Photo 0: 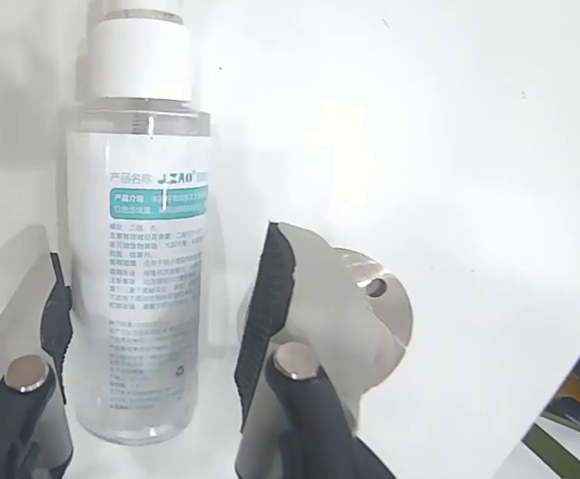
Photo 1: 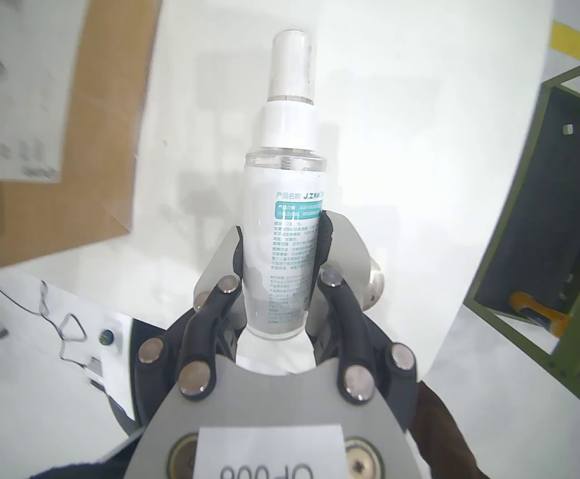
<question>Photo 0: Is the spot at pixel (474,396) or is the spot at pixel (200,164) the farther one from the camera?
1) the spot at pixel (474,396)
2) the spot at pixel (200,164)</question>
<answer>1) the spot at pixel (474,396)</answer>
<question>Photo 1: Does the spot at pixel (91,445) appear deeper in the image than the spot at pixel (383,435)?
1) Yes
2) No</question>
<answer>1) Yes</answer>
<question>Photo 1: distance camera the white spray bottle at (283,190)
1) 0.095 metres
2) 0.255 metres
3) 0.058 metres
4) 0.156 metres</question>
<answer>1) 0.095 metres</answer>
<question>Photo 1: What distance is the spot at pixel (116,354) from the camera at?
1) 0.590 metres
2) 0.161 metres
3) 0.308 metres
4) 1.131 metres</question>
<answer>1) 0.590 metres</answer>
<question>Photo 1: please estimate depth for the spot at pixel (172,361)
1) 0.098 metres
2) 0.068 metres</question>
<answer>2) 0.068 metres</answer>
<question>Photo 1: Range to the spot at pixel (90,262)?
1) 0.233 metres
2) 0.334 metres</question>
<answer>1) 0.233 metres</answer>
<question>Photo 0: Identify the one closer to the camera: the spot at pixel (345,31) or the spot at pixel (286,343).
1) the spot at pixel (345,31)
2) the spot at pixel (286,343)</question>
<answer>2) the spot at pixel (286,343)</answer>
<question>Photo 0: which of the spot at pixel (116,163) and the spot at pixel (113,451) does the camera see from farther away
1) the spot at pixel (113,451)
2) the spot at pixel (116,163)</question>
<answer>1) the spot at pixel (113,451)</answer>
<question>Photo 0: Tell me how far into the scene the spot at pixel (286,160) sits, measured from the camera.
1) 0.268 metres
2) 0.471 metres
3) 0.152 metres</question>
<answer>3) 0.152 metres</answer>
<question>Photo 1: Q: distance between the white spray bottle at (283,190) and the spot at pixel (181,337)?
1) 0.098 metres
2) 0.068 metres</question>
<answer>2) 0.068 metres</answer>
